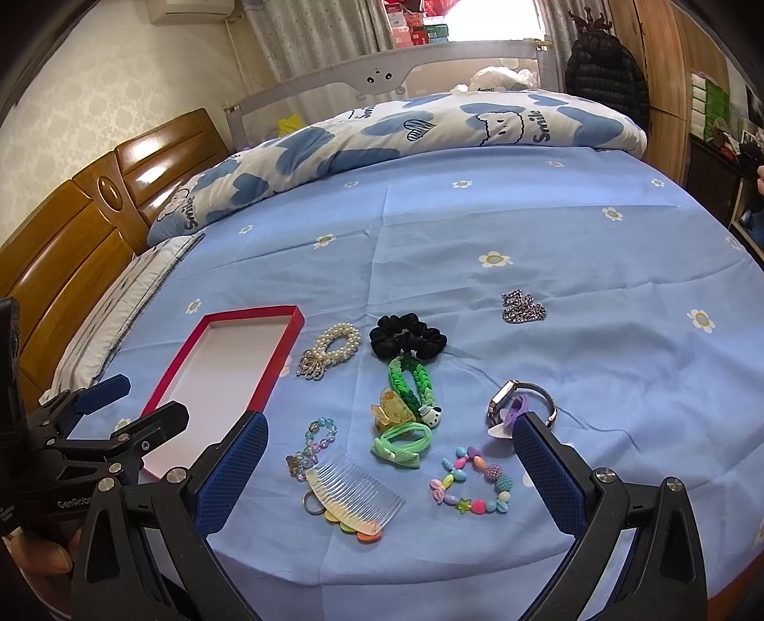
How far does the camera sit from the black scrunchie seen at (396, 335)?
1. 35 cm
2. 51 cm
1
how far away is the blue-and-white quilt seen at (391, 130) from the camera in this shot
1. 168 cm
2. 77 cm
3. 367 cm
2
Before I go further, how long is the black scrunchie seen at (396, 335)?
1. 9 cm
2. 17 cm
1
